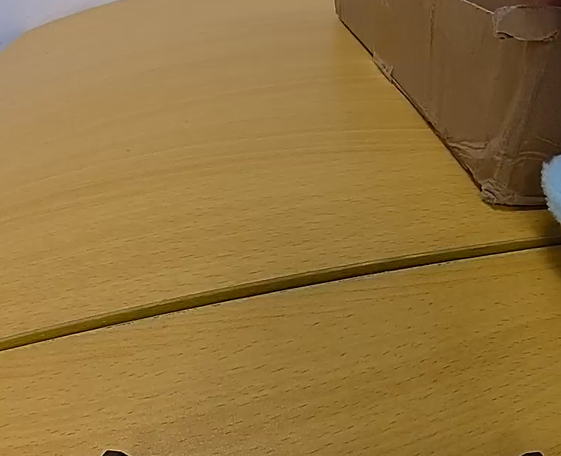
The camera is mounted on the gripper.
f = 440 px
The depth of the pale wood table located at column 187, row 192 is 19 cm.
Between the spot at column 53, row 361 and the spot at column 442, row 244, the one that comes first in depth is the spot at column 53, row 361.
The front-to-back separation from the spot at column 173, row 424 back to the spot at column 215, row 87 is 17 cm.
